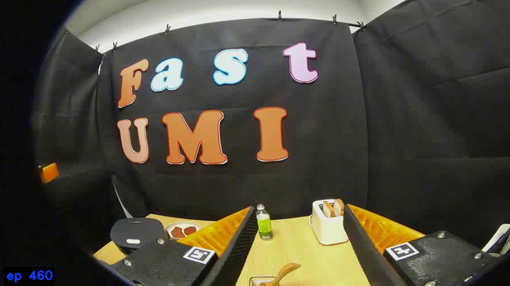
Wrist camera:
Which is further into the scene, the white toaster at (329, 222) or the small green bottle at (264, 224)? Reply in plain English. Given the white toaster at (329, 222) and the small green bottle at (264, 224), the farther one from the lens is the small green bottle.
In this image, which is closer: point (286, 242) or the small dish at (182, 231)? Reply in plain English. Weighing point (286, 242) against the small dish at (182, 231) for camera distance, the nearer is point (286, 242).
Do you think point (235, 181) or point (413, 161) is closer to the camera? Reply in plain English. Between point (235, 181) and point (413, 161), the one closer to the camera is point (413, 161).
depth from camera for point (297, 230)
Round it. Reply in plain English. The estimated depth of point (297, 230) from the camera is 73 cm.
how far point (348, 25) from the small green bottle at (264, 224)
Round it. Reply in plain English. Going straight from point (348, 25) to the small green bottle at (264, 224) covers 134 cm.
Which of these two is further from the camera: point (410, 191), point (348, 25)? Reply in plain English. Between point (410, 191) and point (348, 25), the object deeper in the scene is point (348, 25).
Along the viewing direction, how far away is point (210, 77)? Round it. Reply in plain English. Looking through the camera, point (210, 77) is about 88 cm away.
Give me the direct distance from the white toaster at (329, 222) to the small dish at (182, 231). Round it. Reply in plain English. Taking depth into account, the white toaster at (329, 222) and the small dish at (182, 231) are 71 cm apart.
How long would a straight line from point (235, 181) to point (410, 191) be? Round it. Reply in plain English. The distance of point (235, 181) from point (410, 191) is about 88 cm.
